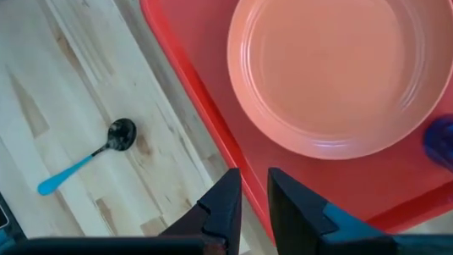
1. Quick one: depth of the handle at (48, 186) in cm? Round it.
approximately 42 cm
2. What's the fingertip-to-target distance if the target is the spoon at (122, 130) in cm? Round it.
approximately 31 cm
3. Relative to the hand, does the handle at (48, 186) fall on the left or right?
left
4. In the wrist cam, what up/down offset separates the end effector's pointing axis from the handle at (48, 186) in cm? Round it.
down 17 cm
